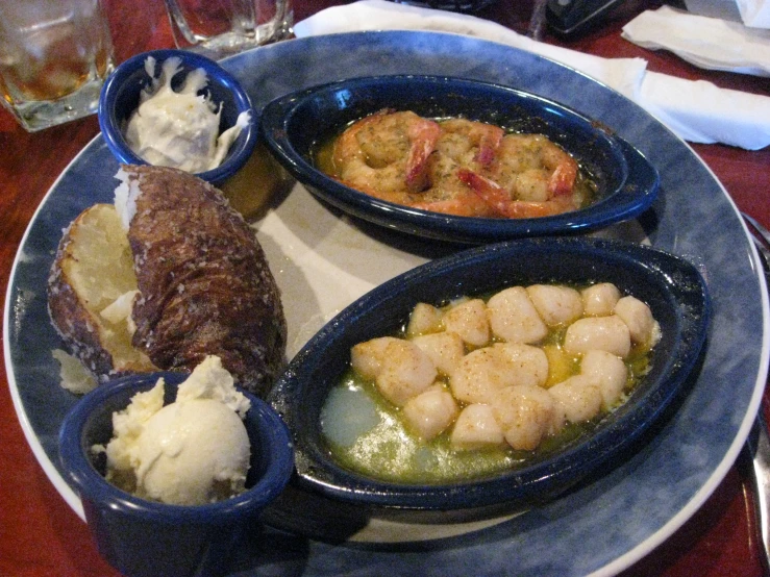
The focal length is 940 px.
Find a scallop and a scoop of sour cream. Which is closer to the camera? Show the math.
Scallop: at (498, 371), depth ≈ 39.5 cm
Scoop of sour cream: at (179, 122), depth ≈ 45.9 cm
Comparison: 39.5 < 45.9
Answer: scallop
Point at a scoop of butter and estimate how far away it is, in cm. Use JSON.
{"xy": [182, 441], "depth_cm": 31.6}
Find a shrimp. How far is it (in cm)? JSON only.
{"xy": [512, 204], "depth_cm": 47.6}
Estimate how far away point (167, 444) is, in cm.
31.5
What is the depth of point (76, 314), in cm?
37.3
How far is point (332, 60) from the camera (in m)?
0.560
